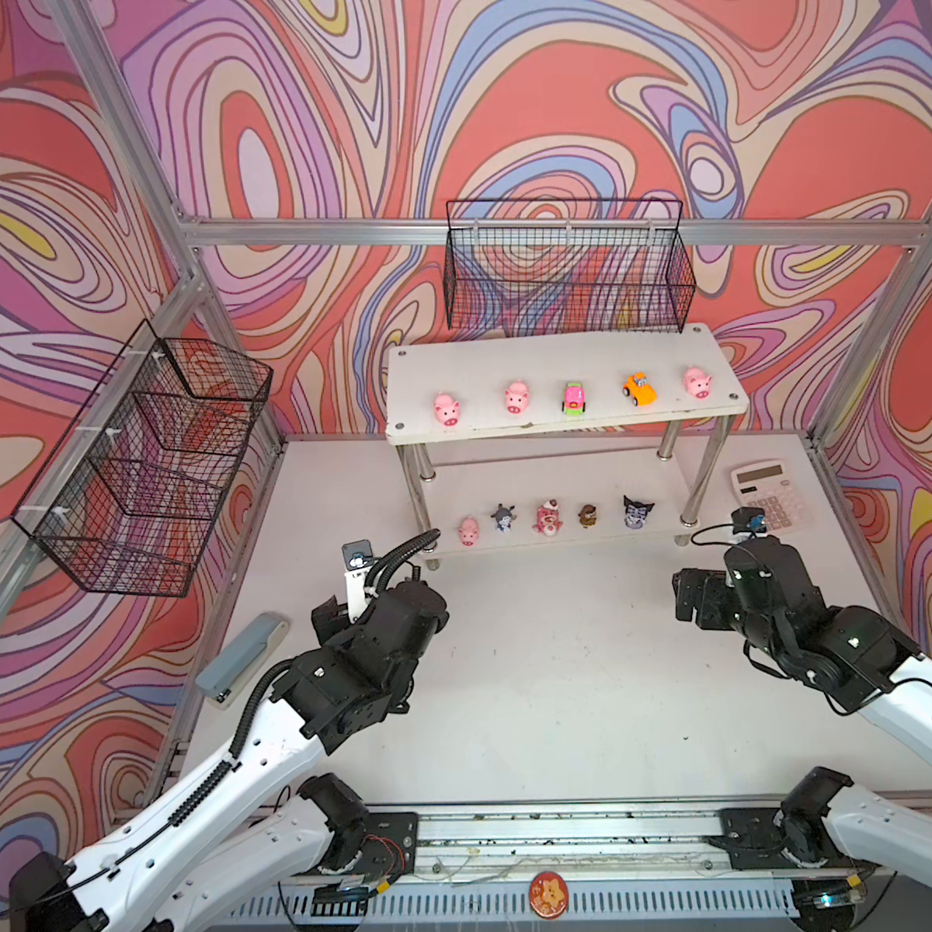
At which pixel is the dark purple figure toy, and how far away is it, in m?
(636, 512), 0.962 m
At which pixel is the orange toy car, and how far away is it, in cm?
(642, 394), 77.5 cm
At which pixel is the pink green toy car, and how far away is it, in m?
(573, 404), 0.749 m
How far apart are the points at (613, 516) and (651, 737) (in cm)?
36.1
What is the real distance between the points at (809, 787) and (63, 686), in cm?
91.8
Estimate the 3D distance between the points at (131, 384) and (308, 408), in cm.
45.8
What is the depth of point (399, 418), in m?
0.766
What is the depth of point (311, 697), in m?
0.509
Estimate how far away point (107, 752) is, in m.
0.766
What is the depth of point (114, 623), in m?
0.789
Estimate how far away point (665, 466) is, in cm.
111.2
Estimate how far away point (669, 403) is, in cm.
79.0
